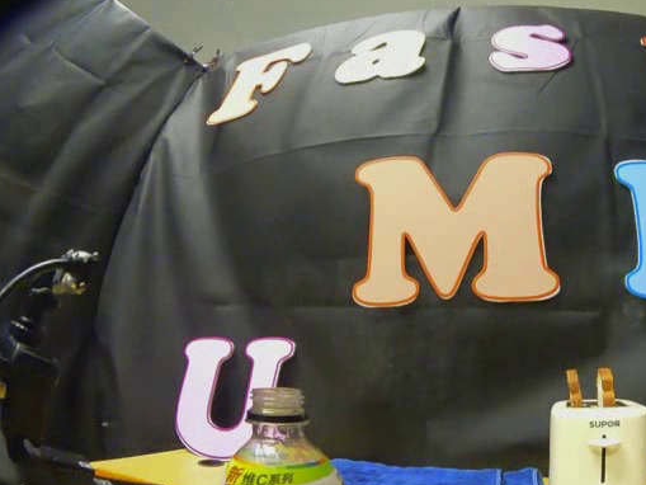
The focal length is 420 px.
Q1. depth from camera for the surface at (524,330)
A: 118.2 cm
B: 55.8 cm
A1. B

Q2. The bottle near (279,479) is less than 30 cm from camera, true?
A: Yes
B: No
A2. A

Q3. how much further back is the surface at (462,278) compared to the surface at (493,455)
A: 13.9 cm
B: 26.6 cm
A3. A

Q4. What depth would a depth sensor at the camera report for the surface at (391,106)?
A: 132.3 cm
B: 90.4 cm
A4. B

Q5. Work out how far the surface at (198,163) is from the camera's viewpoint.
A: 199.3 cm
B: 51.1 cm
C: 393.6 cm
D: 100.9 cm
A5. D

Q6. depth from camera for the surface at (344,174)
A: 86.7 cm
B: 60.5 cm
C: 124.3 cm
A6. A

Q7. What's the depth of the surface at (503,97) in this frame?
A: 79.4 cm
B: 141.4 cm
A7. A

